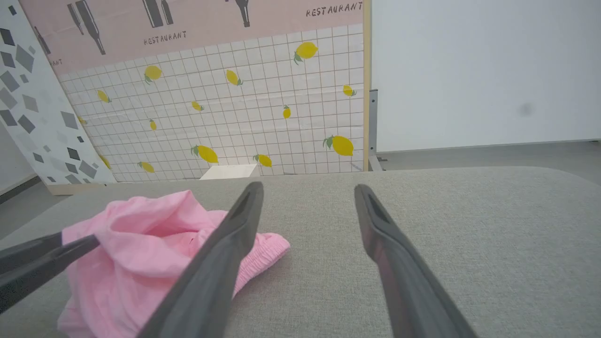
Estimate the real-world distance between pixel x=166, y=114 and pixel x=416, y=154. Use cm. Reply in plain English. Roughly 106.3 centimeters in a straight line.
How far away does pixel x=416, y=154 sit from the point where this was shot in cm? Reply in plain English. Close to 102.2 centimeters.
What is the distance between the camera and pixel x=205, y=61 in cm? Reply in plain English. Pixel x=205, y=61 sits about 79.0 centimeters away.
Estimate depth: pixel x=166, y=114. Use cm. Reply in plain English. Pixel x=166, y=114 sits about 91.2 centimeters away.
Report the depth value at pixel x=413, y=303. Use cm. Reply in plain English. Approximately 5.9 centimeters.
